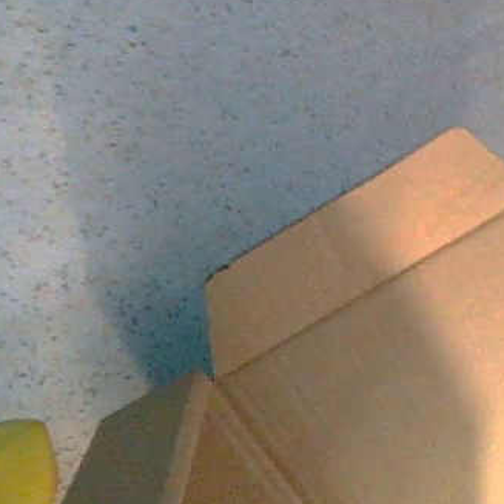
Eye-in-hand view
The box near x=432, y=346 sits 0.255 m from the camera.
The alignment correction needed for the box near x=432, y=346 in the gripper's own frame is 0.046 m to the right and 0.085 m down.
